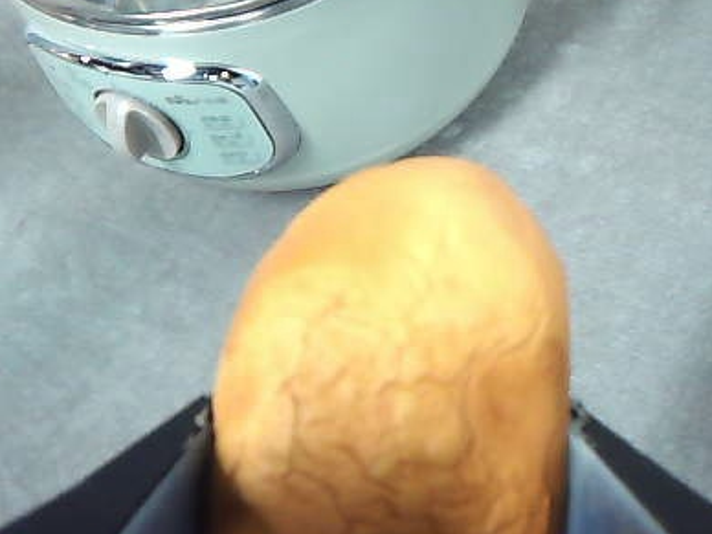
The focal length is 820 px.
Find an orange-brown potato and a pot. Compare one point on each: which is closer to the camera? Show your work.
Orange-brown potato: pixel (389, 408), depth ≈ 9.6 cm
Pot: pixel (344, 41), depth ≈ 32.1 cm
Comparison: 9.6 < 32.1
Answer: orange-brown potato
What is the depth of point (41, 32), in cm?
34.1
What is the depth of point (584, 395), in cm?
35.2
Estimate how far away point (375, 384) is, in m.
0.097
